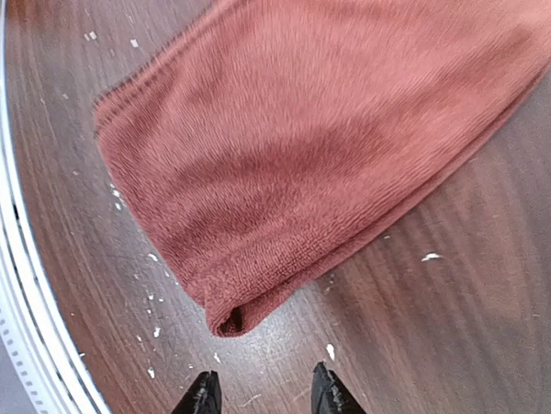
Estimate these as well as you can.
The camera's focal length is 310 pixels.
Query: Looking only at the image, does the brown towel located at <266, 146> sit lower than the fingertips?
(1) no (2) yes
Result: (1) no
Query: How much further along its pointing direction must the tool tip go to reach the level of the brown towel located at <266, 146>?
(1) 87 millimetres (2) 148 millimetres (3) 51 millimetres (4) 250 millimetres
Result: (1) 87 millimetres
